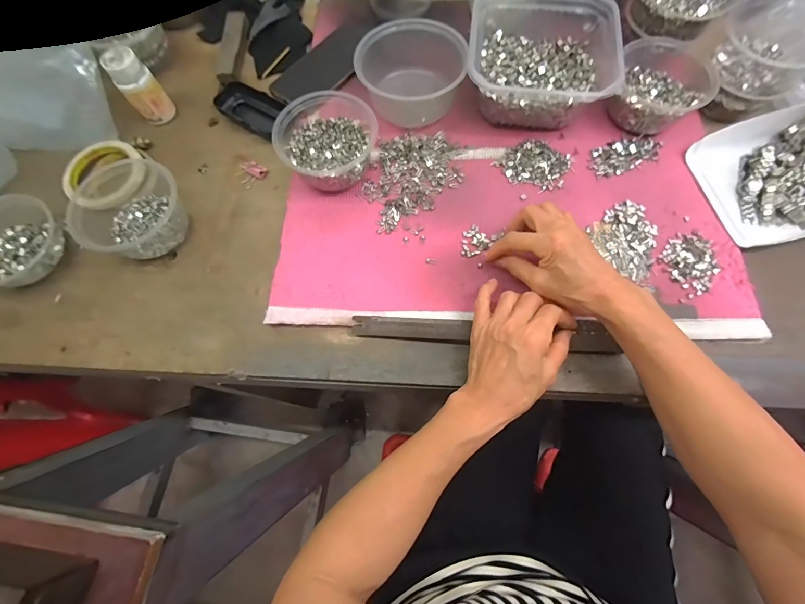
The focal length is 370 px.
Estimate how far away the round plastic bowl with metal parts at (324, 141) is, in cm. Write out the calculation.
Endpoints: (271, 141), (376, 141)
True size ≈ 12.6 cm
Size in pixels = 376 - 271 = 105 px
Depth = focal length · true size / size in pixels = 370 · 12.6 / 105 = 44.4 cm
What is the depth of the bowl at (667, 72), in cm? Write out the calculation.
Endpoints: (608, 99), (713, 98)
True size ≈ 13.2 cm
Size in pixels = √((713 - 608)² + (99 - 98)²) = 105 px
Depth = focal length · true size / size in pixels = 370 · 13.2 / 105 = 46.5 cm
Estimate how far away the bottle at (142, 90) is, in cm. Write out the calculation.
Endpoints: (108, 48), (169, 121)
True size ≈ 12.5 cm
Size in pixels = √((169 - 108)² + (121 - 48)²) = 95 px
Depth = focal length · true size / size in pixels = 370 · 12.5 / 95 = 48.7 cm
